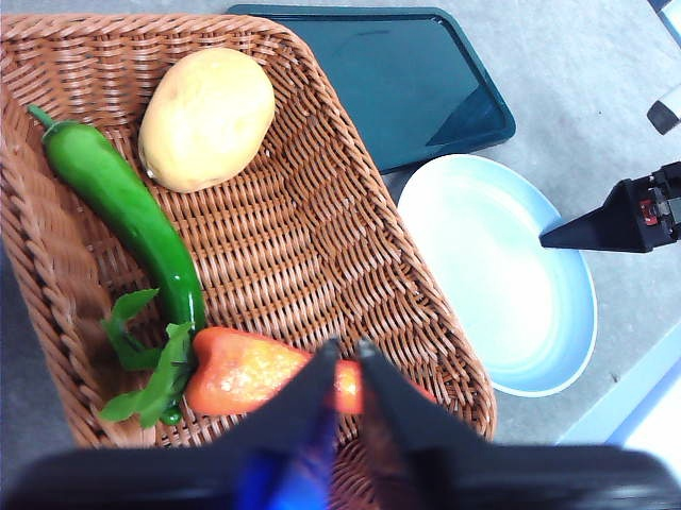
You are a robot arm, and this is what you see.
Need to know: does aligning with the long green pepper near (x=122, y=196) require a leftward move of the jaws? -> yes
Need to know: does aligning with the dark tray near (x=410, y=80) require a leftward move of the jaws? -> no
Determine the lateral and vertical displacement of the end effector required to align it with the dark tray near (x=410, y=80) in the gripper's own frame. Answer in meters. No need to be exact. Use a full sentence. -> The in-plane displacement from the gripper axis to the dark tray near (x=410, y=80) amounts to 0.06 meters right and 0.07 meters up.
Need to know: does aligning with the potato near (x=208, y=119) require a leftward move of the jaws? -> yes
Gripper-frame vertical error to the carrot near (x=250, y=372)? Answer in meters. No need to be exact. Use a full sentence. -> The gripper's vertical error to the carrot near (x=250, y=372), expressed in its own frame, is 0.05 meters down.
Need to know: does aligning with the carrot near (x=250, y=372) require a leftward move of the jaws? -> yes
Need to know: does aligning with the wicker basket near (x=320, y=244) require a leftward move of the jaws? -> yes
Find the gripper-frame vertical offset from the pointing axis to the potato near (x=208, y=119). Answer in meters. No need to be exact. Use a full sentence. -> The TCP, moving up or down in the end effector's frame to center on the potato near (x=208, y=119), needs to go 0.05 meters up.
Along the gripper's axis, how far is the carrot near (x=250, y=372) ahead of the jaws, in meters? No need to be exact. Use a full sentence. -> The forward offset of the carrot near (x=250, y=372) from the gripper's fingertips along the gripper's axis is 0.07 meters.
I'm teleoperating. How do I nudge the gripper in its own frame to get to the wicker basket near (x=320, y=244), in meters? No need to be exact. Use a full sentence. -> The fingertips will meet the wicker basket near (x=320, y=244) after a gripper-frame move of 0.02 meters left, 0.03 meters down and 0.19 meters forward.
